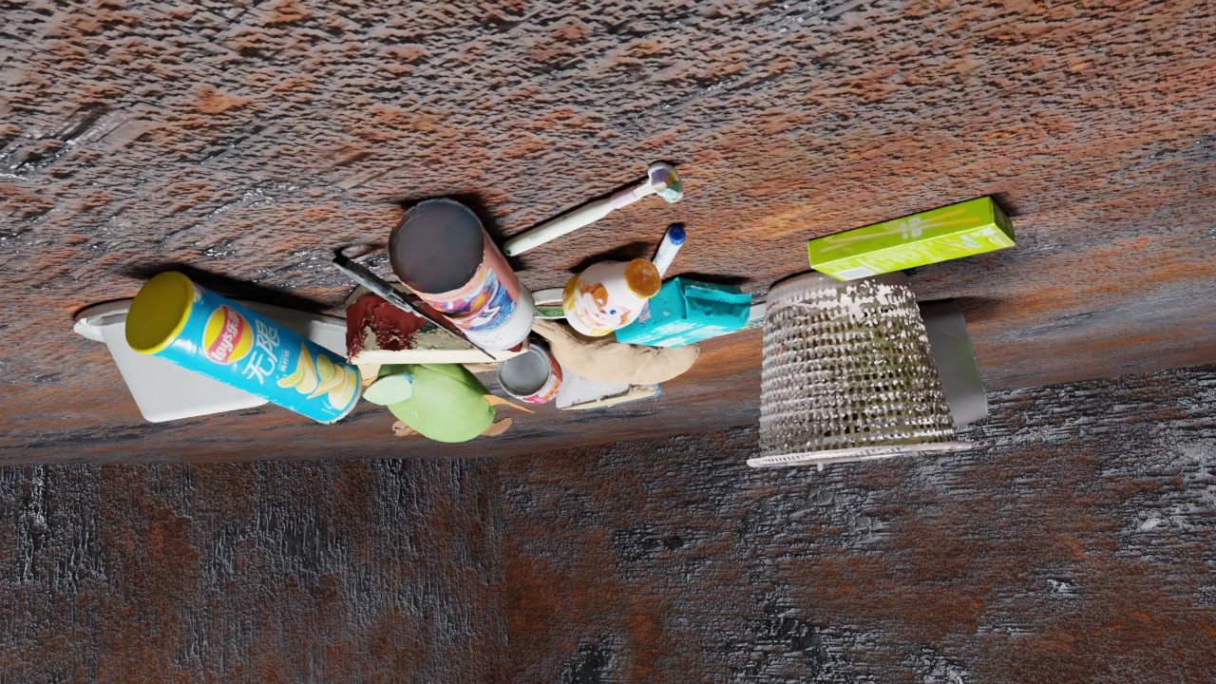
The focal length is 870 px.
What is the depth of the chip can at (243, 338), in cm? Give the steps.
Edges: (133, 299), (352, 410)
Actual size across the line of sight ≈ 22.0 cm
Size in the image = √((352 - 133)² + (410 - 299)²) = 246 px
Depth = focal length · actual size / size in the image = 870 · 22.0 / 246 = 77.8 cm
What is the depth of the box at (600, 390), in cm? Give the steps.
Edges: (562, 377), (660, 393)
Actual size across the line of sight ≈ 13.6 cm
Size in the image = √((660 - 562)² + (393 - 377)²) = 99 px
Depth = focal length · actual size / size in the image = 870 · 13.6 / 99 = 119.5 cm
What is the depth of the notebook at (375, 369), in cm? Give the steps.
Edges: (360, 372), (497, 365)
Actual size across the line of sight ≈ 17.0 cm
Size in the image = √((497 - 360)² + (372 - 365)²) = 137 px
Depth = focal length · actual size / size in the image = 870 · 17.0 / 137 = 108.0 cm
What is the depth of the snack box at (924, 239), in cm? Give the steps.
Edges: (810, 262), (1010, 219)
Actual size across the line of sight ≈ 17.9 cm
Size in the image = √((1010 - 810)² + (262 - 219)²) = 205 px
Depth = focal length · actual size / size in the image = 870 · 17.9 / 205 = 76.0 cm
